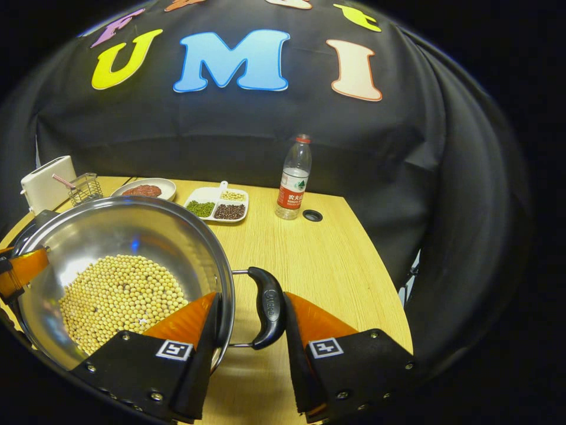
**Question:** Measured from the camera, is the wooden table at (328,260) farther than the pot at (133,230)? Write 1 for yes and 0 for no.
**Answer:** 1

